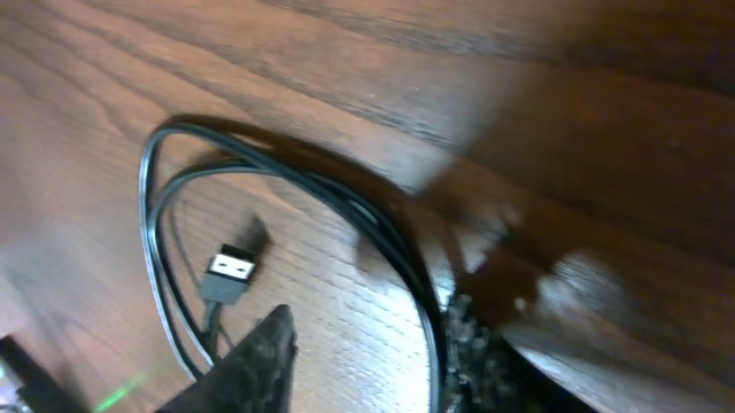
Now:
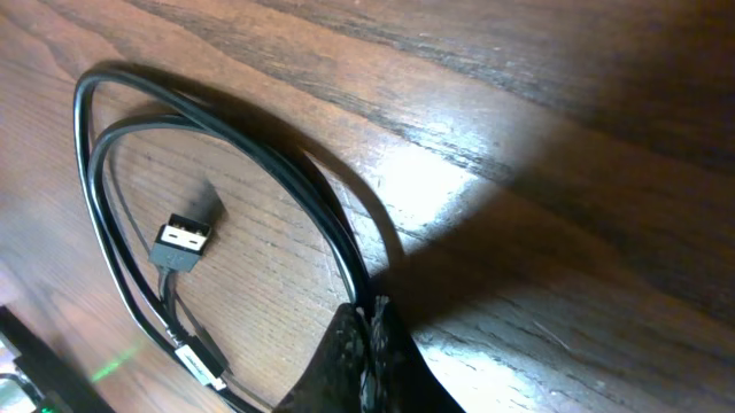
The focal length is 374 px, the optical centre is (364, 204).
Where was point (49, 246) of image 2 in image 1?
[72, 276]
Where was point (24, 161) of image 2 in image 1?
[61, 198]
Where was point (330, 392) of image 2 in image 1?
on the gripper
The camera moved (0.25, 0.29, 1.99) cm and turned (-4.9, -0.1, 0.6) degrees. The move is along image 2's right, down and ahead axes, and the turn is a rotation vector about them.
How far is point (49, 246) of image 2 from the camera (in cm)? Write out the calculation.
Match in image 1: (72, 276)
Lens distortion: small
With the camera's turn undone = (72, 276) rotated by (4.9, 0.1, -0.6) degrees = (77, 246)
Parallax in x = 77 - 49 = 28 px
Pixels from centre = 77 - 364 = -287 px
Depth = (focal length * move right - pixels from centre * move ahead) / parallax = (374 * 0.25 - (-287) * 1.99) / 28 = (93.5 - (-571.13)) / 28 = 664.63 / 28 = 23.7 cm
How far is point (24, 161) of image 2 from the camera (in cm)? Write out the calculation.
Match in image 1: (61, 198)
Lens distortion: small
With the camera's turn undone = (61, 198) rotated by (4.9, 0.1, -0.6) degrees = (60, 169)
Parallax in x = 60 - 24 = 36 px
Pixels from centre = 60 - 364 = -304 px
Depth = (focal length * move right - pixels from centre * move ahead) / parallax = (374 * 0.25 - (-304) * 1.99) / 36 = (93.5 - (-604.96)) / 36 = 698.46 / 36 = 19.4 cm
